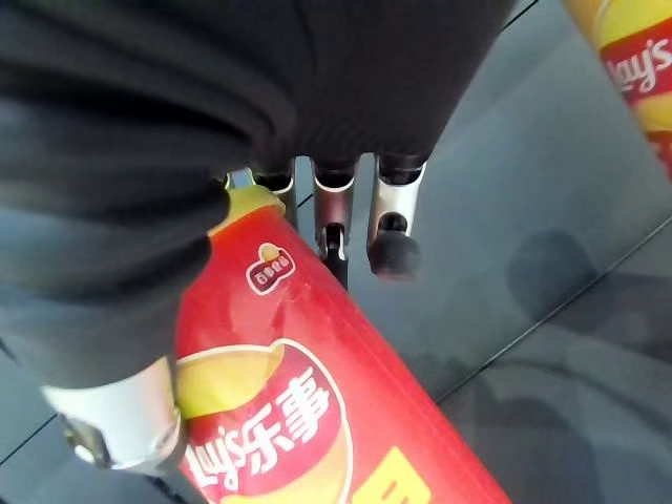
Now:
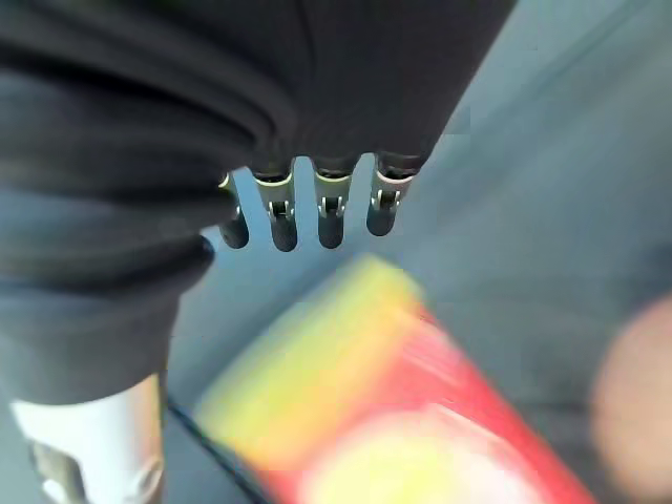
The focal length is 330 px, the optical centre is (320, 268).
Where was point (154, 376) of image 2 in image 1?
on the gripper
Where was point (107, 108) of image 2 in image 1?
on the gripper
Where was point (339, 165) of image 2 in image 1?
on the gripper
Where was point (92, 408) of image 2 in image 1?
on the gripper
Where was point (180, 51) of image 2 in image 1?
on the gripper
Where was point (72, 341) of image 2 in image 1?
on the gripper
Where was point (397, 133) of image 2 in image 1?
on the gripper
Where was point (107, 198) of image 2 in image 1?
on the gripper
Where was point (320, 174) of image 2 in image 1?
on the gripper
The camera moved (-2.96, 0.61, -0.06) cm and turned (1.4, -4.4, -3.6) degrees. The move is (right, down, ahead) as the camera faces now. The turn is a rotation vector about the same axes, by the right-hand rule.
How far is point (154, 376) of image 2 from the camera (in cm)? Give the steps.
Same point in image 1: it moves with the camera, so can't triangulate
Estimated depth: about 6.9 cm
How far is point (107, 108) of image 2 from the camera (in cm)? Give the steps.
Same point in image 1: it moves with the camera, so can't triangulate
Estimated depth: about 4.2 cm
